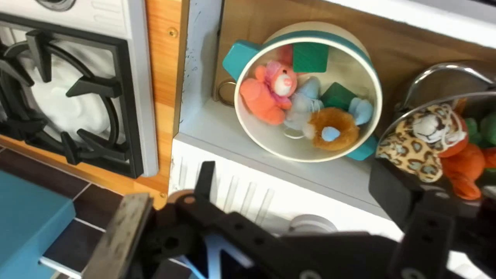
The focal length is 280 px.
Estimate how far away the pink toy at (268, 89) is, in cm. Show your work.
Real size ≈ 5.2 cm
Edges: (256, 115), (282, 63)
Size in pixels = √((282 − 256)² + (115 − 63)²) = 58 px
Depth = focal length × real size ÷ size in pixels = 280 × 5.2 ÷ 58 = 25.1 cm
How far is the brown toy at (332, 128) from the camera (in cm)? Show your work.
Real size ≈ 3.9 cm
Edges: (312, 139), (353, 118)
Size in pixels = √((353 − 312)² + (139 − 118)²) = 46 px
Depth = focal length × real size ÷ size in pixels = 280 × 3.9 ÷ 46 = 23.7 cm
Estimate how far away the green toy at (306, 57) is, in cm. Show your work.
Real size ≈ 3.0 cm
Edges: (293, 57), (327, 57)
Size in pixels = 327 − 293 = 34 px
Depth = focal length × real size ÷ size in pixels = 280 × 3.0 ÷ 34 = 24.7 cm
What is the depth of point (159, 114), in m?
0.26
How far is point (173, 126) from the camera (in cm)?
26.5
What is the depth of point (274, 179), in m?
0.26
